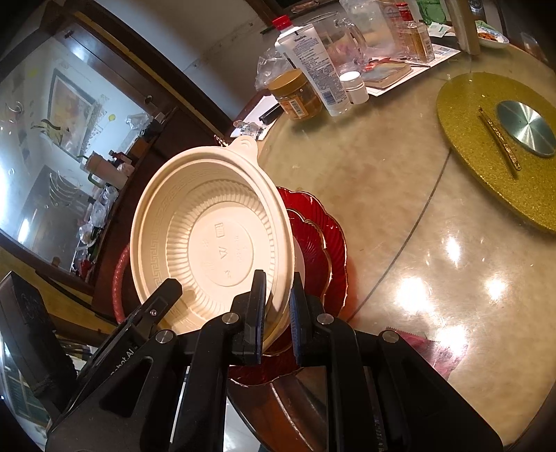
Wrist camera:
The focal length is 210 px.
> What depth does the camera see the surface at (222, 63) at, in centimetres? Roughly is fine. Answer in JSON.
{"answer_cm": 127}
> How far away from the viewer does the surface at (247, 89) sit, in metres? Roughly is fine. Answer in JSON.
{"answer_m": 1.49}
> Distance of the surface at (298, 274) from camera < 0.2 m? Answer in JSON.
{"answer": true}
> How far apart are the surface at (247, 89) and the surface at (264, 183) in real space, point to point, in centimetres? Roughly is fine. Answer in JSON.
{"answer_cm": 177}
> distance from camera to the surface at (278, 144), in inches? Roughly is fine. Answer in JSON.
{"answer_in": 16}
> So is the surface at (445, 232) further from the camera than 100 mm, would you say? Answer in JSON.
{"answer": true}
